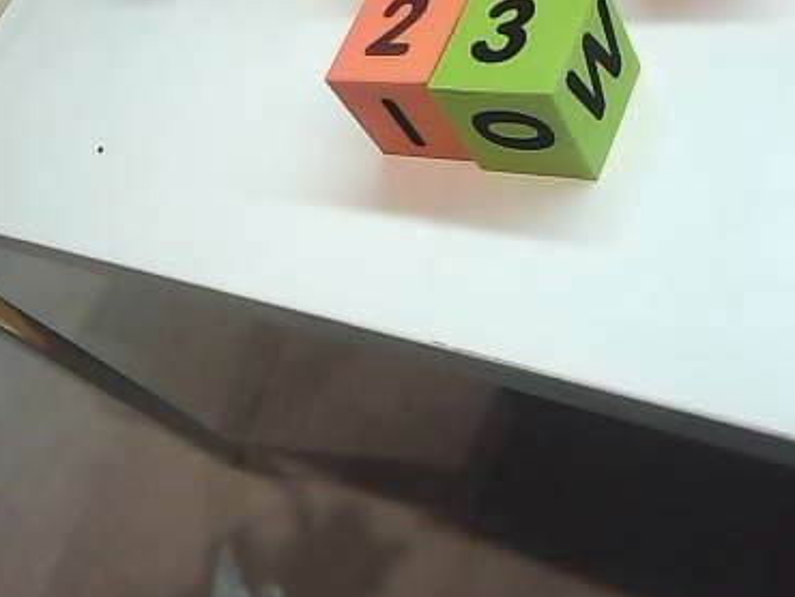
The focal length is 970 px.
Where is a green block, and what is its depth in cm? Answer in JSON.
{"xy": [533, 80], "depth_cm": 32.1}
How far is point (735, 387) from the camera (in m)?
0.29
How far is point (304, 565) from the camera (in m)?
1.17
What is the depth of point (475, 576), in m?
1.06
